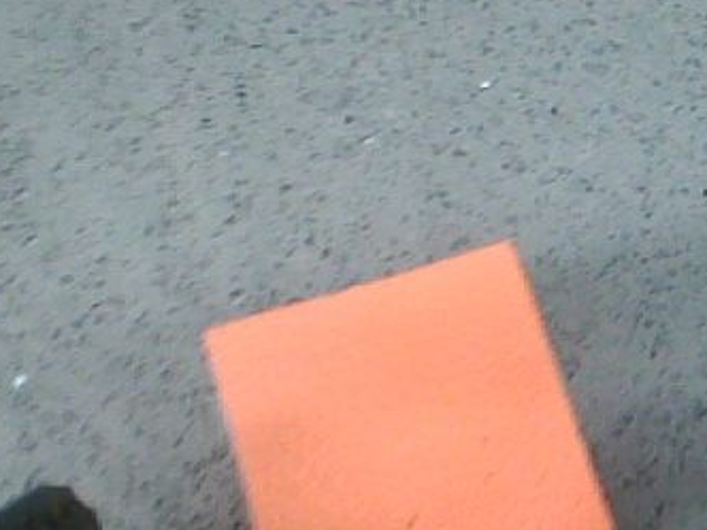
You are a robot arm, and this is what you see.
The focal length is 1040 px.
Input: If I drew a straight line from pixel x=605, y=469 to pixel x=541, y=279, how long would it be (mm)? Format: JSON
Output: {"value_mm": 50}
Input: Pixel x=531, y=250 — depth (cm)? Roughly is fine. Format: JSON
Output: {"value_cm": 26}
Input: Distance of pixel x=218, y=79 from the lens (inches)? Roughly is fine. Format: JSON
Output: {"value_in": 11}
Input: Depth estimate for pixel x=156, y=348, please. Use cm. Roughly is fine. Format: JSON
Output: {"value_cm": 25}
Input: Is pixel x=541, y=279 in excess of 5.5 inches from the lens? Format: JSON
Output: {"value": true}
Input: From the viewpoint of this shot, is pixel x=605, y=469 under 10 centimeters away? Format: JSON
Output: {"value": false}
